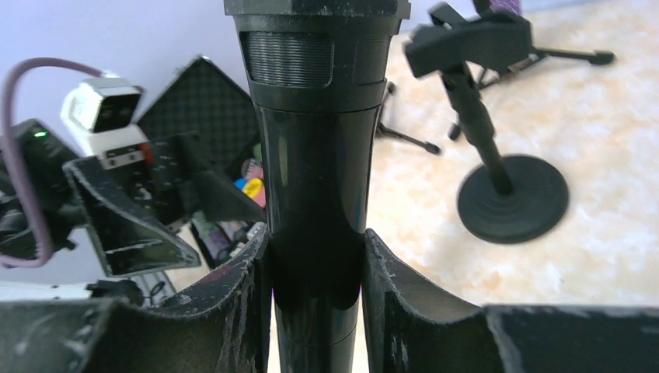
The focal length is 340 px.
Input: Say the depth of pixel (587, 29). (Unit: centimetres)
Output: About 44.4 cm from the camera.
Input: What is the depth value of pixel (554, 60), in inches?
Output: Around 17.6 in.
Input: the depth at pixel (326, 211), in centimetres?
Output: Close to 10.5 cm.
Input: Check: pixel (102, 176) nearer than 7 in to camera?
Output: No.
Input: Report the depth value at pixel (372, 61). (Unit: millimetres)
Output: About 88 mm.
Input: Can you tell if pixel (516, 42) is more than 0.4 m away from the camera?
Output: No.
